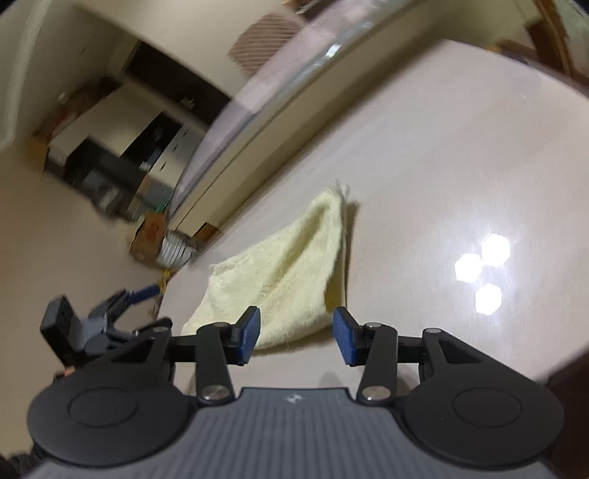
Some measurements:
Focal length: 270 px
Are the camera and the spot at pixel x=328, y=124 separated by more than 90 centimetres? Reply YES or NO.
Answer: NO
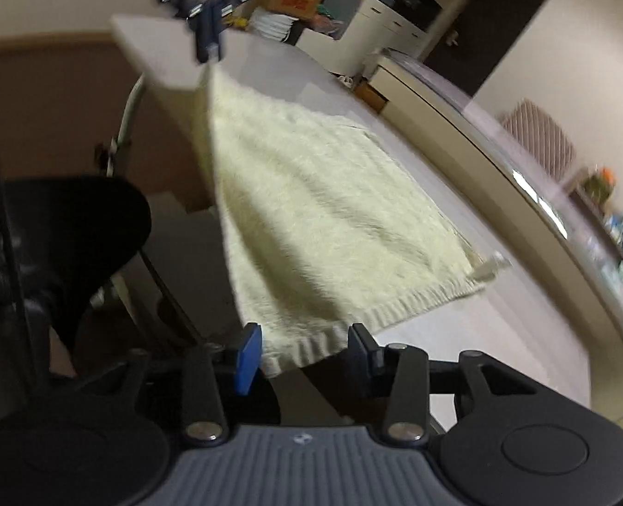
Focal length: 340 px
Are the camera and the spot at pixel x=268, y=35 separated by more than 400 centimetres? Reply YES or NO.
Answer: NO
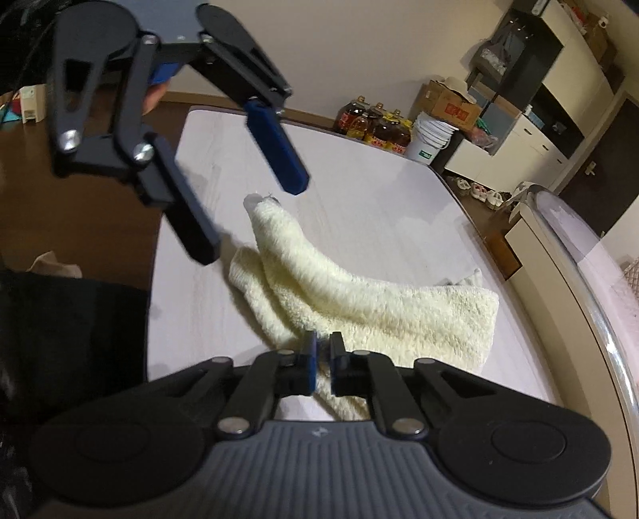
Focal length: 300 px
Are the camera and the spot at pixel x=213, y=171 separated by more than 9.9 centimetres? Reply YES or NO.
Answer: YES
